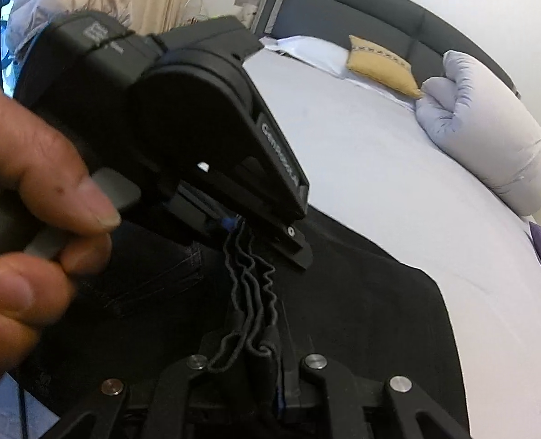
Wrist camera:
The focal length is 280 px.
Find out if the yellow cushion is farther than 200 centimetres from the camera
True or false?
False

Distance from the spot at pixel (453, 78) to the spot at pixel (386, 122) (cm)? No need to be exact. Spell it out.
Fifty-two centimetres

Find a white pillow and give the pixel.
(311, 51)

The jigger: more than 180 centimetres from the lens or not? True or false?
Not in frame

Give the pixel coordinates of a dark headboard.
(388, 20)

